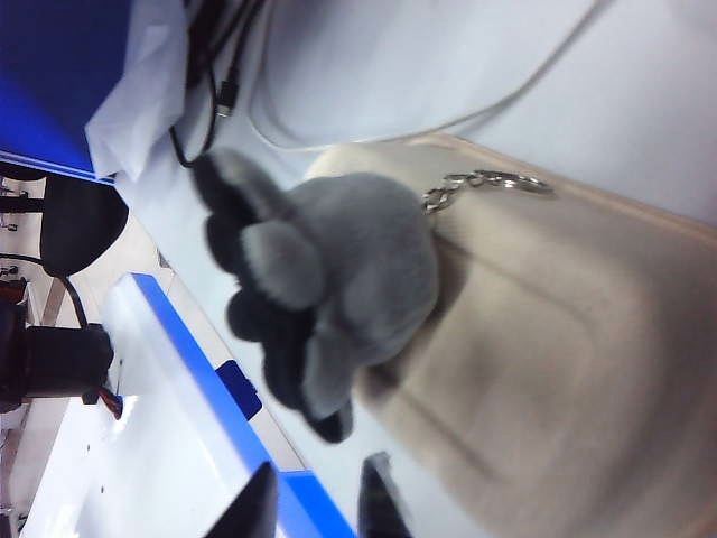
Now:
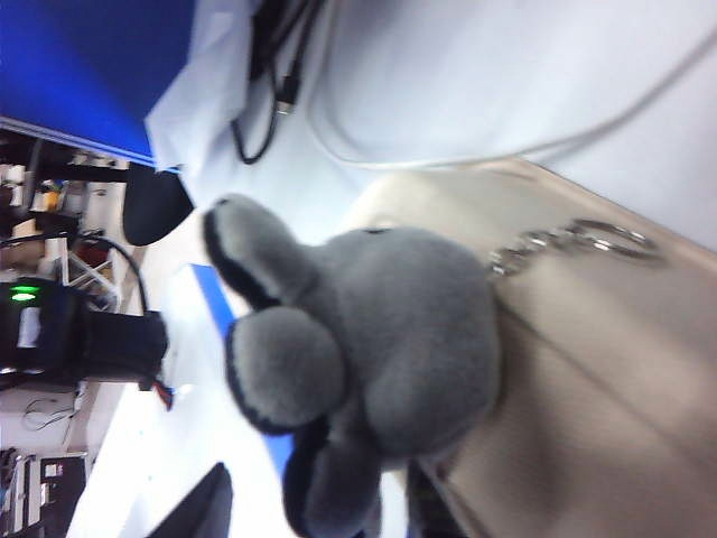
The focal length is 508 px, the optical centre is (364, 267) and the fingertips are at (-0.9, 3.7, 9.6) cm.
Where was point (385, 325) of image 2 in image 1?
[352, 238]
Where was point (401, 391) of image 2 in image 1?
[368, 288]
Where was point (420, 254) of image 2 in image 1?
[373, 188]
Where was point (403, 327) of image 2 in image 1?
[365, 240]
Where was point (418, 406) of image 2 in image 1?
[382, 299]
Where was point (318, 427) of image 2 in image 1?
[306, 320]
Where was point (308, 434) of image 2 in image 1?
[298, 326]
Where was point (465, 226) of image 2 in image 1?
[402, 177]
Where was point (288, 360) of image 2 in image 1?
[288, 254]
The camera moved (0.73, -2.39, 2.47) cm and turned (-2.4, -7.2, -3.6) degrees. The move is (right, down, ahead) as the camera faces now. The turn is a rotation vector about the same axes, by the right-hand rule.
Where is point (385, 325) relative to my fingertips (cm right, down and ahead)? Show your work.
Same point in image 1: (352, 238)
Lens distortion: small
With the camera's turn undone = (352, 238) rotated by (2.4, 7.2, 3.6) degrees = (419, 218)
Disparity in y = 218 - 325 = -107 px
Pixels from centre = 218 - 267 = -49 px
Depth = (focal length * move down - pixels from centre * move ahead) / disparity = (508 * (-2.39) - (-49) * 2.47) / (-107) = (-1214.12 - (-121.03)) / (-107) = -1093.09 / (-107) = 10.2 cm
Right of the camera = (x - centre x) * depth / focal length = (385 - 364) * 10.2 / 508 = 0.4 cm
Down from the camera = (y - centre y) * depth / focal length = (325 - 267) * 10.2 / 508 = 1.2 cm
Offset = (right, down, depth) - fingertips = (0.4, 1.2, 10.2) - (-0.9, 3.7, 9.6) = (1.3, -2.5, 0.6) cm
If I closed now, would that point be between the fingertips? no
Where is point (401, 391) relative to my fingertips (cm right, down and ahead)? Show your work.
Same point in image 1: (368, 288)
Lens distortion: small
With the camera's turn undone = (368, 288) rotated by (2.4, 7.2, 3.6) degrees = (432, 269)
Disparity in y = 269 - 391 = -122 px
Pixels from centre = 269 - 267 = 2 px
Depth = (focal length * move down - pixels from centre * move ahead) / disparity = (508 * (-2.39) - 2 * 2.47) / (-122) = (-1214.12 - 4.94) / (-122) = -1219.06 / (-122) = 10.0 cm
Right of the camera = (x - centre x) * depth / focal length = (401 - 364) * 10.0 / 508 = 0.7 cm
Down from the camera = (y - centre y) * depth / focal length = (391 - 267) * 10.0 / 508 = 2.4 cm
Offset = (right, down, depth) - fingertips = (0.7, 2.4, 10.0) - (-0.9, 3.7, 9.6) = (1.6, -1.3, 0.4) cm
If I closed now, would that point be between the fingertips? maybe
